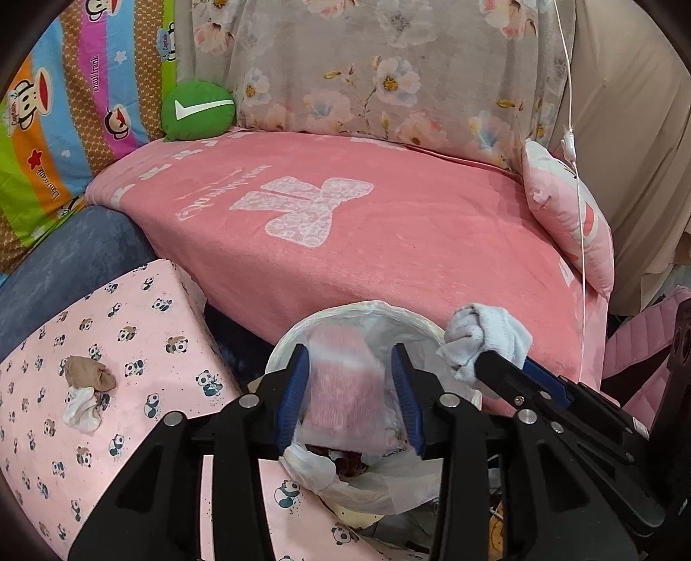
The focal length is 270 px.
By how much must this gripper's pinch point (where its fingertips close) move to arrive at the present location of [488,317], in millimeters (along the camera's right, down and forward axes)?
(81, -14, 11)

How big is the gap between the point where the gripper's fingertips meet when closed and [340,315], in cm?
21.3

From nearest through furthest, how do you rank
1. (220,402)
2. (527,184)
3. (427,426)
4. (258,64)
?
(427,426), (220,402), (527,184), (258,64)

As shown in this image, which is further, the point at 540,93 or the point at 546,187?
the point at 540,93

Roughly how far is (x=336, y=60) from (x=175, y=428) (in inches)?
38.99

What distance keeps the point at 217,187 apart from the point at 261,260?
0.279m

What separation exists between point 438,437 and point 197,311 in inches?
16.84

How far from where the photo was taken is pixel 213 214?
43.4cm

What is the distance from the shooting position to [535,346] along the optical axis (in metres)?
0.300

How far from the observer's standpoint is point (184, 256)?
1.565 feet

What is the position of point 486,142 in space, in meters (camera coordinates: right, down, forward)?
(0.436, -0.456, 0.693)

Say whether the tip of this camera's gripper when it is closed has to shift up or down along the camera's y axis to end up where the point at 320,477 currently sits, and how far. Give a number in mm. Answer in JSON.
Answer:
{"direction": "down", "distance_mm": 140}

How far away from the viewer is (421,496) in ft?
0.587

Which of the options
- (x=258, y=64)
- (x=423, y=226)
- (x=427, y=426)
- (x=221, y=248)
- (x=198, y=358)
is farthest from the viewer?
(x=258, y=64)

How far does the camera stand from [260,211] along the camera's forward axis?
443mm

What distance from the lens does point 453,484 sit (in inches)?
1.95

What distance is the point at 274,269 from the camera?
1.272ft

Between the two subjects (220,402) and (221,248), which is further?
(221,248)

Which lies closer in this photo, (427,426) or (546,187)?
(427,426)

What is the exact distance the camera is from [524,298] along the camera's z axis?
35.5 cm

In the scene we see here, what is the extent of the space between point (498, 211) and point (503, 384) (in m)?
0.545

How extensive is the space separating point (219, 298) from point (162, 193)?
0.311 m

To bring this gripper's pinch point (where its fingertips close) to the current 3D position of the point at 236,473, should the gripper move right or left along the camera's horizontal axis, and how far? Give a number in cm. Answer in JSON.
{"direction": "left", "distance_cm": 3.1}

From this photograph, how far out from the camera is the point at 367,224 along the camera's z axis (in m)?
0.450

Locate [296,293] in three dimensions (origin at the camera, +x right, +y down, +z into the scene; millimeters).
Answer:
(-83, 16, 397)

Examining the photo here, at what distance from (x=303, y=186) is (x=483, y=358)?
0.509m

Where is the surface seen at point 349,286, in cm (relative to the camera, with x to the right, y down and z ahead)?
(-0.3, 0.4, 35.8)
